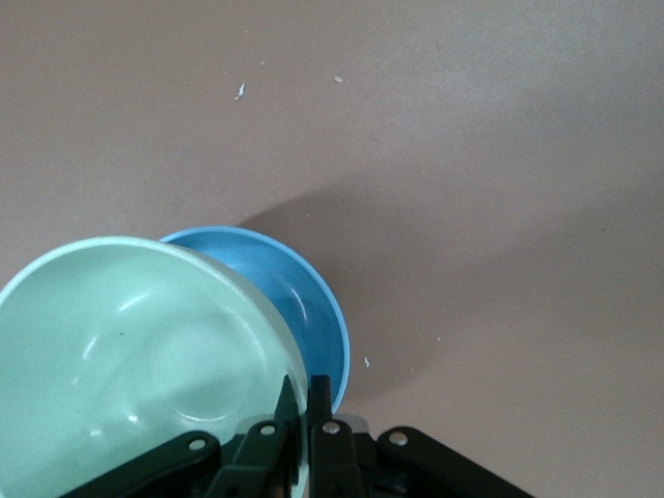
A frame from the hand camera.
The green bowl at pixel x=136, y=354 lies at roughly 18.7 centimeters from the camera.
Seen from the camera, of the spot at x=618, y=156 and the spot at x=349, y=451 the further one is the spot at x=618, y=156.
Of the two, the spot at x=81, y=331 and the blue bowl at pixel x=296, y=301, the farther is the blue bowl at pixel x=296, y=301.
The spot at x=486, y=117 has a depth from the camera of 23.1 centimeters.
